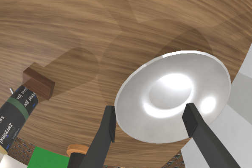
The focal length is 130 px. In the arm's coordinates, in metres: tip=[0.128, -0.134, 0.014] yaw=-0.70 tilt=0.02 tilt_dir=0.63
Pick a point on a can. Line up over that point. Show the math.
Can: at (15, 116)
Going straight down, the gripper lands at: (144, 76)
Error right in the picture: about -0.206 m
Error up in the picture: about -0.039 m
Picture right, in the arm's axes = (cos(yaw), sin(yaw)) = (cos(-0.70), sin(-0.70)) = (0.765, -0.644)
Picture up, in the arm's axes = (-sin(yaw), cos(yaw)) = (0.644, 0.765)
Move = error right * picture right + error up * picture up = -0.206 * (0.765, -0.644) + (-0.039) * (0.644, 0.765) = (-0.183, 0.103) m
New position = tip + move = (0.128, -0.134) + (-0.183, 0.103) = (-0.055, -0.031) m
Distance to move = sqrt((-0.183)^2 + 0.103^2) = 0.210 m
Lined up to begin with (within 0.02 m)? 0.210 >= 0.02, so no
